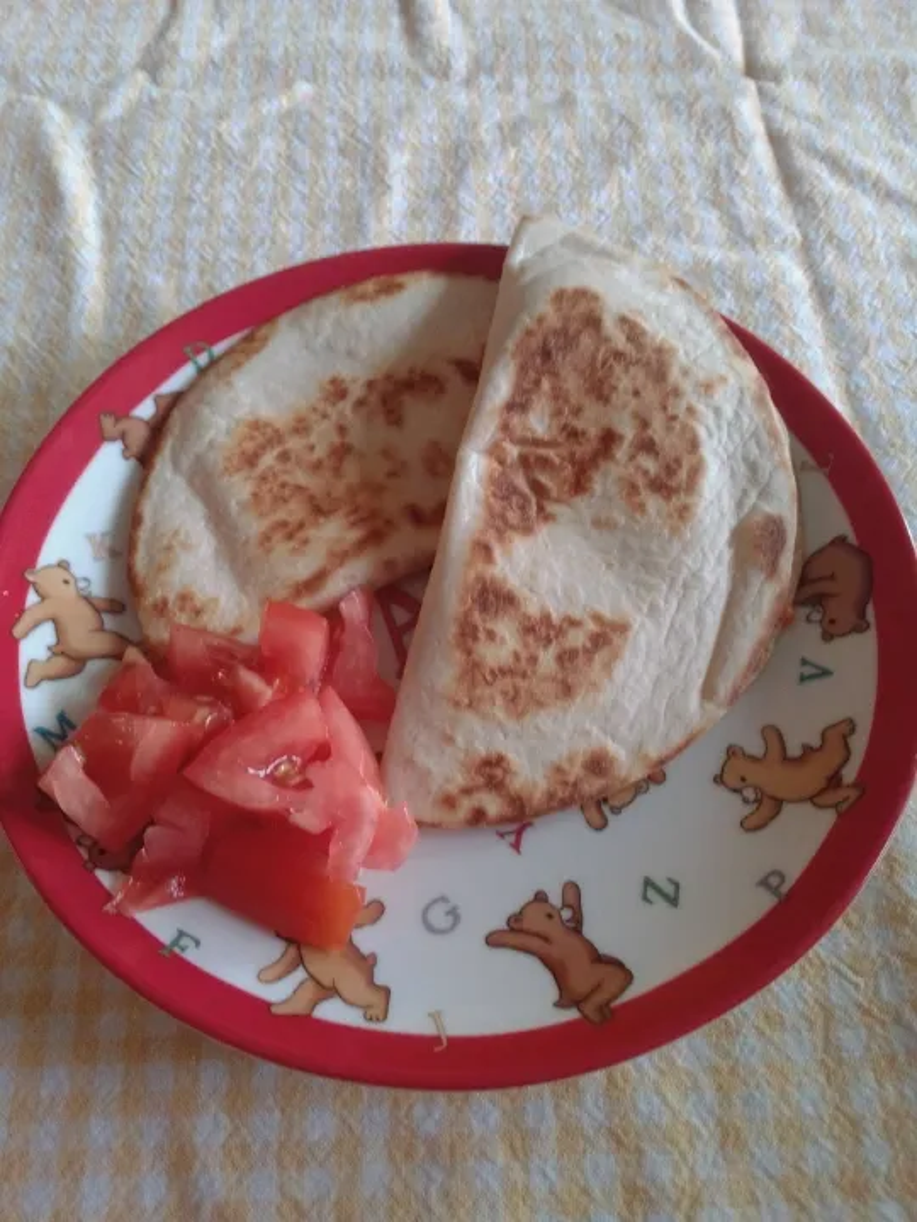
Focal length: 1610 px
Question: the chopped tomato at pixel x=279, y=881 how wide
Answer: ~2.2 cm.

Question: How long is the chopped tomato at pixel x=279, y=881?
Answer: ~3.6 cm.

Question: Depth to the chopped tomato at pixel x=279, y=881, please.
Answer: ~34.8 cm.

